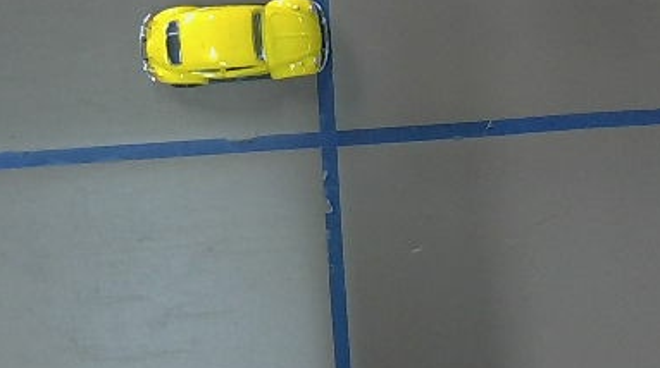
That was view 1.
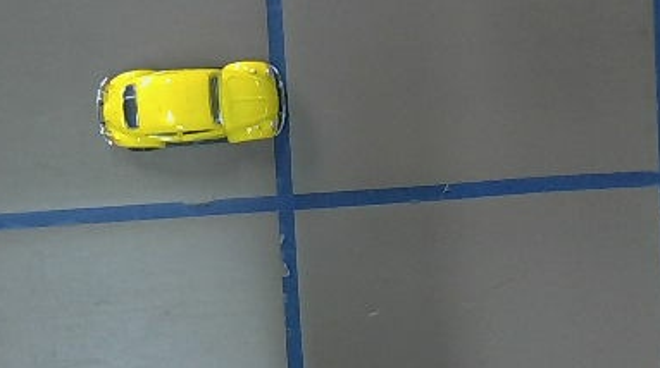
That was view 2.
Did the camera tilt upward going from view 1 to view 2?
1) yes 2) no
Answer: 1
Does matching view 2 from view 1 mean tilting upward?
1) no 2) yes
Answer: 2
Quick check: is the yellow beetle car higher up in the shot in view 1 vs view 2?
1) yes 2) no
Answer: 1
